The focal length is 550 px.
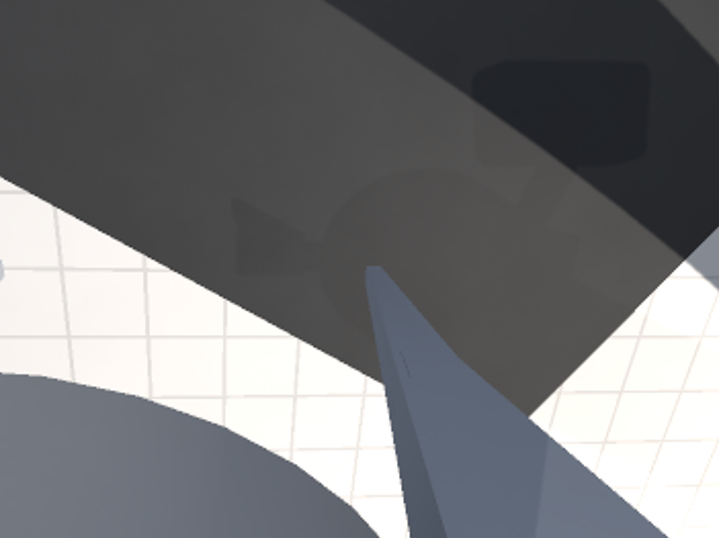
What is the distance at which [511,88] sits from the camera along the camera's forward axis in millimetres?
259

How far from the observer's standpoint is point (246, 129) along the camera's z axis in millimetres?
246

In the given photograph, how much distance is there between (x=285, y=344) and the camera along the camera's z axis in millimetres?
310

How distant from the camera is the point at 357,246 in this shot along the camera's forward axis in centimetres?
28.6

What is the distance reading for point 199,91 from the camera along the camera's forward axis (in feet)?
0.764

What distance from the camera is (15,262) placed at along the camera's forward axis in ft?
0.850
